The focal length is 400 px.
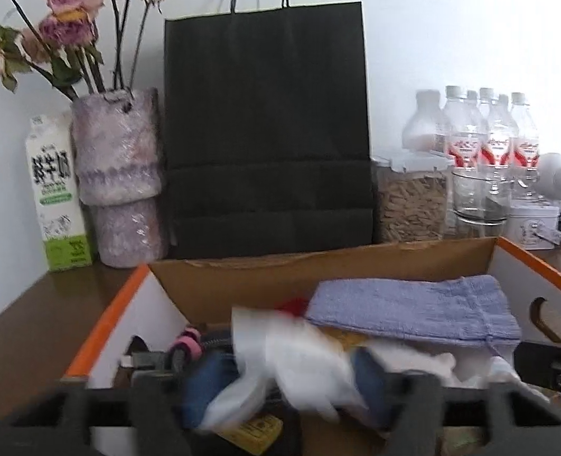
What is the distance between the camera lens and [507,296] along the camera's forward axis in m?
0.31

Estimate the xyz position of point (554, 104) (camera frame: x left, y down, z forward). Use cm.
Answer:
(-48.6, -23.2, 55.7)

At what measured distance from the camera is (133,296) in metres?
0.28

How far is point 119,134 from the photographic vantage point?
1.517 feet

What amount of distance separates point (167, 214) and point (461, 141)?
17.32 inches

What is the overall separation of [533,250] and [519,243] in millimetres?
27

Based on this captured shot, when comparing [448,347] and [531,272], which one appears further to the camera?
[531,272]

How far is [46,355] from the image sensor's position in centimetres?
31.7

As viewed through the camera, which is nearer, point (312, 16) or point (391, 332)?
point (391, 332)

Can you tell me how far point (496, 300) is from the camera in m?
0.25

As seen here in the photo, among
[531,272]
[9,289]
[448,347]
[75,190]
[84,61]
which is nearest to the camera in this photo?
[448,347]

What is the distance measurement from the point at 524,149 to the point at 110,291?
0.64 meters

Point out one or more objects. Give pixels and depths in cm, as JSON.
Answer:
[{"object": "black paper bag", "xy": [265, 126], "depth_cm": 47.4}, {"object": "milk carton", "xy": [54, 200], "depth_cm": 50.6}, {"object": "purple knitted pouch", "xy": [413, 312], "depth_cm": 25.1}, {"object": "blurred white crumpled wrapper", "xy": [291, 364], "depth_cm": 14.0}]

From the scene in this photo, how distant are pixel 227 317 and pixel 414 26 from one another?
50.6 centimetres

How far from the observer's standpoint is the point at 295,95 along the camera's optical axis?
0.46m

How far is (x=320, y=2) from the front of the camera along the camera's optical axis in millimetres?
524

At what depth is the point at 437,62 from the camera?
1.795ft

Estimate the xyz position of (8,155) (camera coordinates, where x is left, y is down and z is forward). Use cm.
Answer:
(48.9, -14.0, 58.1)
